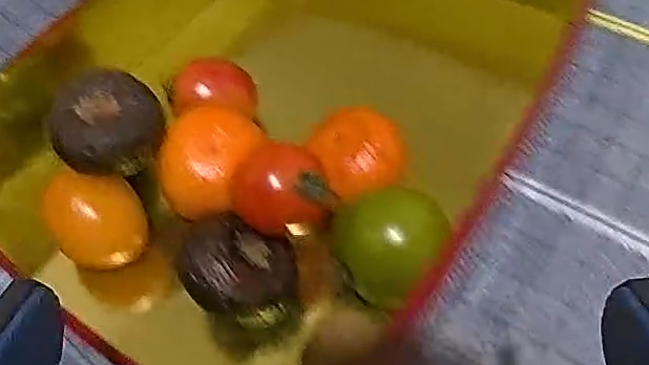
[INFO] distance camera to the green tomato at <391, 234>: 0.18 m
[INFO] distance camera to the red tomato at <280, 191>: 0.19 m
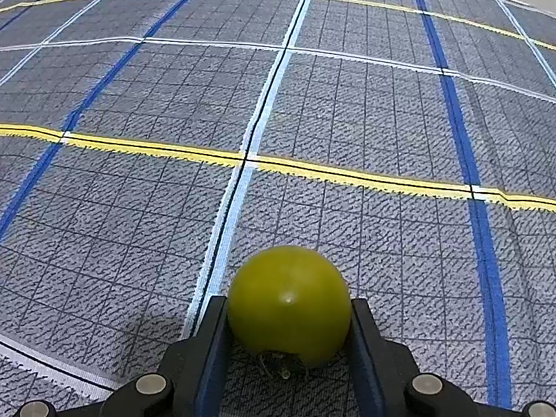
[INFO] distance camera to the yellow-green fruit at <287, 298>: 0.10 m
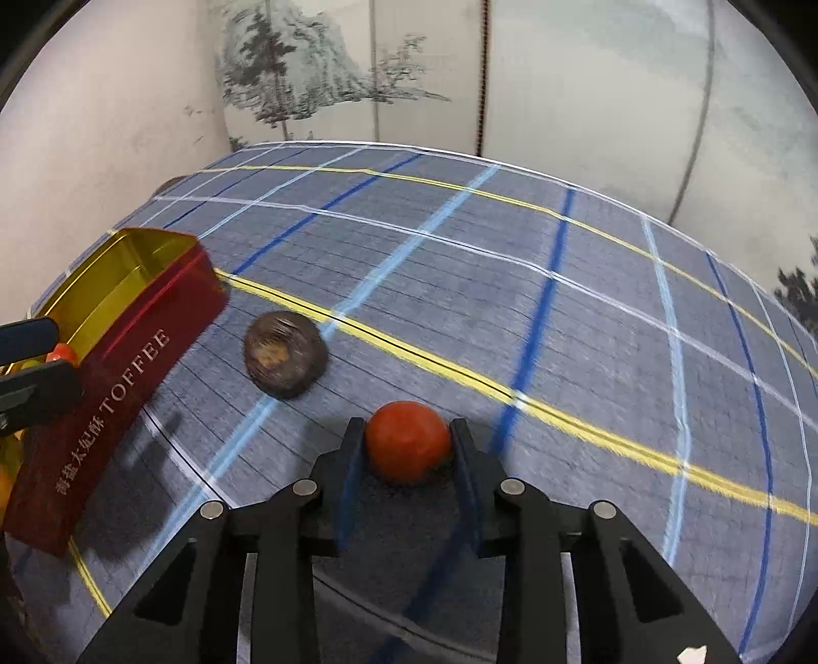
[INFO] distance camera to the dark brown fruit at <285, 349>: 0.13 m
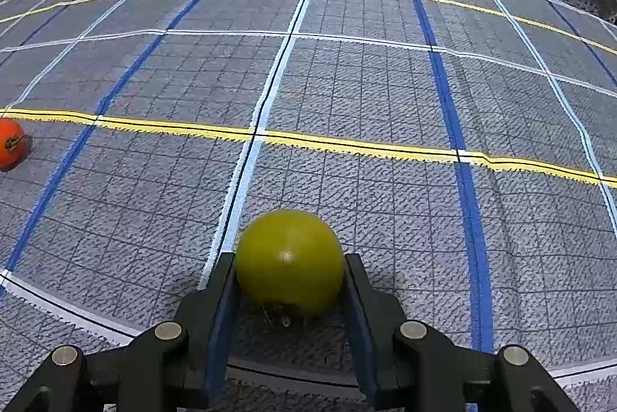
[INFO] distance camera to the red tomato at <3, 139>: 0.16 m
